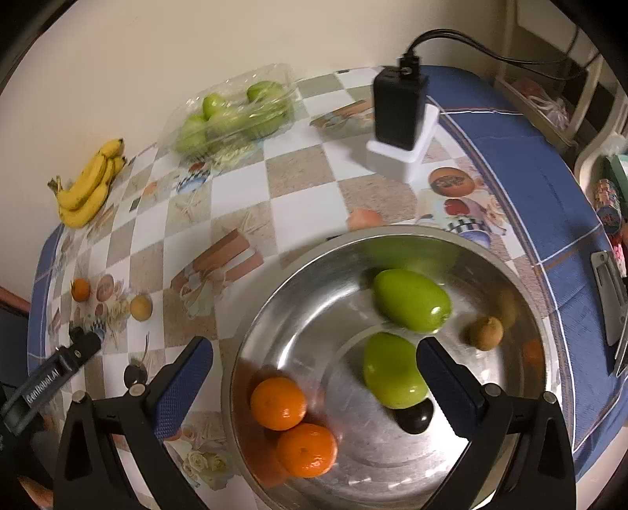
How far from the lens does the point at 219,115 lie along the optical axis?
9.94 inches

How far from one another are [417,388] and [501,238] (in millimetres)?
156

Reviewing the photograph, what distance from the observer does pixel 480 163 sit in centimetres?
20.0

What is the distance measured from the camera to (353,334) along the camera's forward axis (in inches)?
6.68

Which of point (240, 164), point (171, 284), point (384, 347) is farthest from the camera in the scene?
point (240, 164)

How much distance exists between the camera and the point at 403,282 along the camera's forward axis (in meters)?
0.147

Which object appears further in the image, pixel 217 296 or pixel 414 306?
pixel 217 296

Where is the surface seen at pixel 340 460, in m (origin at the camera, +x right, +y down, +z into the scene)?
(0.020, 0.141, 0.136)

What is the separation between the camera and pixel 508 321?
134 mm

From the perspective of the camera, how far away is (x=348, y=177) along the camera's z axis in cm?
22.0

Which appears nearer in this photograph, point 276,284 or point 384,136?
point 276,284

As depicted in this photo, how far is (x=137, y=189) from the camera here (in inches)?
11.68

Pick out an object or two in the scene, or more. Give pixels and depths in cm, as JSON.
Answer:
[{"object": "metal bowl", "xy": [393, 230], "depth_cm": 15.7}, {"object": "dark fruit", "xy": [414, 417], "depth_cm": 12.2}, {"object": "small brown fruit", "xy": [486, 332], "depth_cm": 13.0}, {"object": "white stand", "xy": [393, 160], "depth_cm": 18.9}]

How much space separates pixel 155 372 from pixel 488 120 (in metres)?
0.514

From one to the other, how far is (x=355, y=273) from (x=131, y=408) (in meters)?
0.159

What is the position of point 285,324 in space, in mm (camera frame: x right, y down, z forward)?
(-20, 39, 169)

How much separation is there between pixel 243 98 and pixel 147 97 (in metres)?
0.189

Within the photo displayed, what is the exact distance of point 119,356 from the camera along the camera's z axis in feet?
0.661
